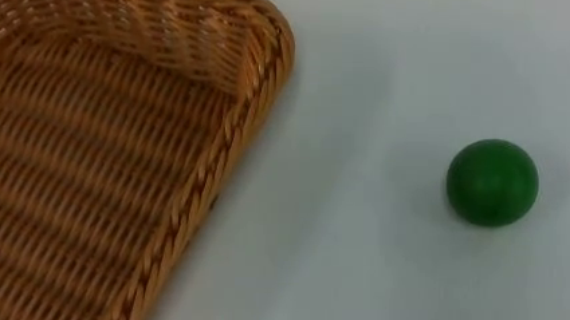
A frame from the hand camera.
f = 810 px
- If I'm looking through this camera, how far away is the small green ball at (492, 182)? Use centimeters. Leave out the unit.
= 38.2
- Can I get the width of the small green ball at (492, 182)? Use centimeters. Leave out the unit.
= 4.3
